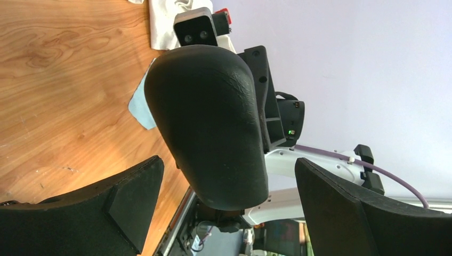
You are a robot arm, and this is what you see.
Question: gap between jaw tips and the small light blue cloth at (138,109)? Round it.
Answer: 31 centimeters

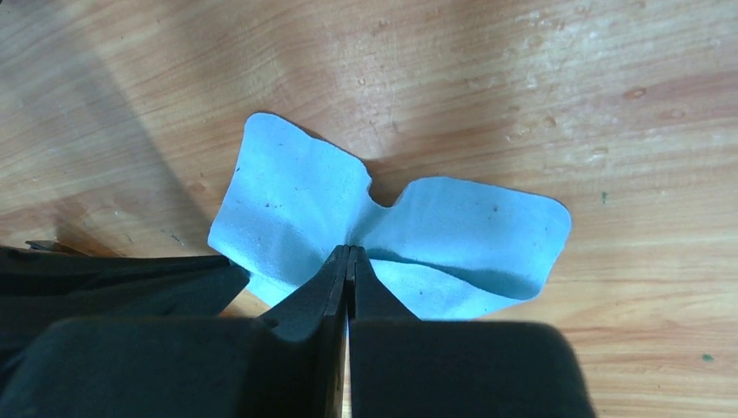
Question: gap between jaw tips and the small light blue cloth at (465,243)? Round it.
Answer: 4 centimeters

